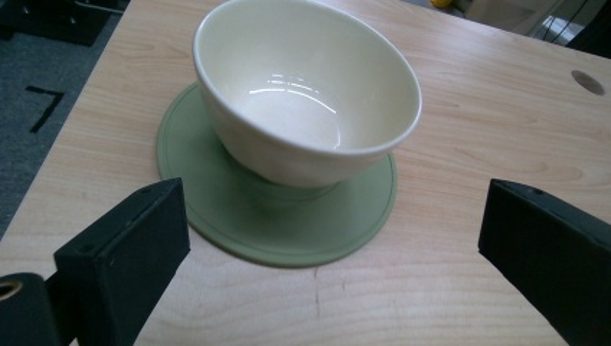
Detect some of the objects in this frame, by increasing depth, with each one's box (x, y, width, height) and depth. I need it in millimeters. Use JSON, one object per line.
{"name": "green round coaster", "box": [157, 84, 239, 184], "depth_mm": 174}
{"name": "white ceramic bowl", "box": [193, 0, 228, 187], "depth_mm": 224}

